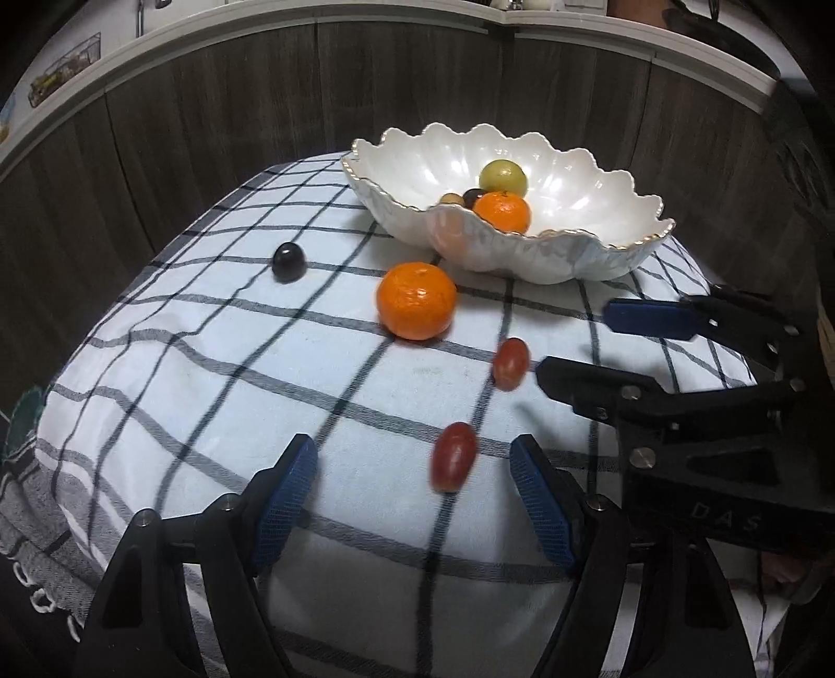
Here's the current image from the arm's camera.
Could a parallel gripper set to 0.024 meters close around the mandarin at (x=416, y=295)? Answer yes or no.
no
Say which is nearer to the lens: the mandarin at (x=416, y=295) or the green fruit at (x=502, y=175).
the mandarin
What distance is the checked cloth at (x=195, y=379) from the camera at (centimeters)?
15.2 centimeters
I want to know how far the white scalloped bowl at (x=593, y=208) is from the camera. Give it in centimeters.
26.9 centimeters
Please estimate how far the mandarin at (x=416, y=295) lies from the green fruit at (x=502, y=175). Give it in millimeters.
179 millimeters
